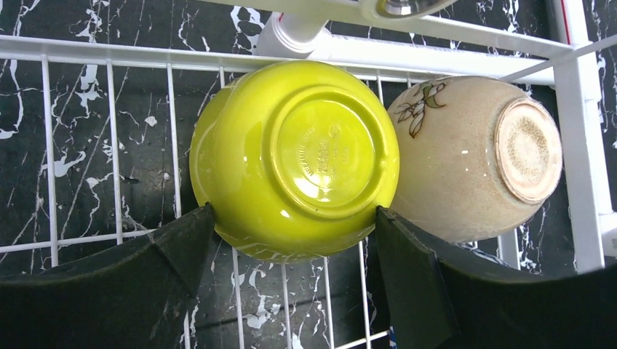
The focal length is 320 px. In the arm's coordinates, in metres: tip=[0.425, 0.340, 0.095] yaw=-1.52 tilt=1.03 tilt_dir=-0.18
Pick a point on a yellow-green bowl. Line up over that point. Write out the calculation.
Yellow-green bowl: at (295, 156)
Going straight down, the gripper lands at: (292, 215)
Error right in the image ≈ -0.006 m
Error up in the image ≈ 0.024 m
Image right, in the arm's axes = (cos(yaw), sin(yaw)) = (cos(-1.52), sin(-1.52)) = (0.051, -0.999)
Image up, in the arm's axes = (-sin(yaw), cos(yaw)) = (0.999, 0.051)
Move = error right · image right + error up · image up = -0.006 · (0.051, -0.999) + 0.024 · (0.999, 0.051) = (0.024, 0.007) m
Goal = tip + move = (0.425, 0.340) + (0.024, 0.007) = (0.449, 0.347) m
Distance to move = √(0.024² + 0.007²) = 0.025 m
Lined up before moving (within 0.02 m)? 0.025 ≥ 0.02, so no
